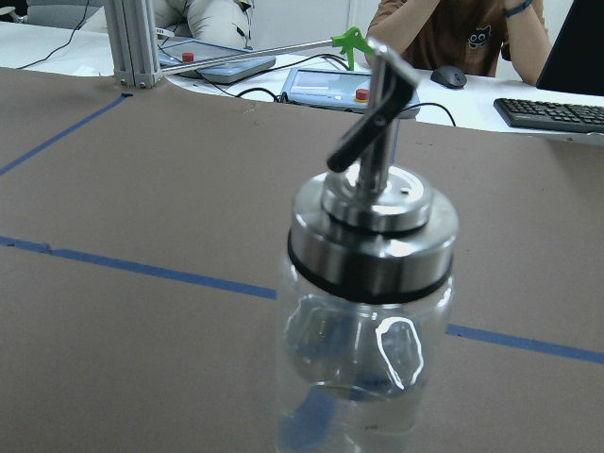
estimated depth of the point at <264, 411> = 25 centimetres
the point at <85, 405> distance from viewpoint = 25 centimetres
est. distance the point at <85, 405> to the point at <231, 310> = 11 centimetres
